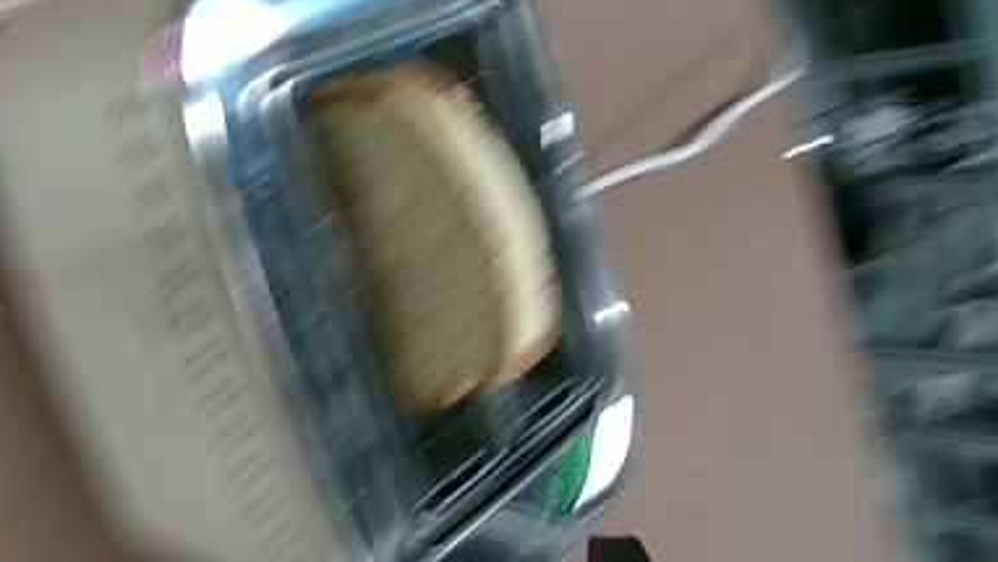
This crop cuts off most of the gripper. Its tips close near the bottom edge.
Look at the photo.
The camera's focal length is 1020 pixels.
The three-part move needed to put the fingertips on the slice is 3 centimeters to the right, 3 centimeters up and 14 centimeters forward.
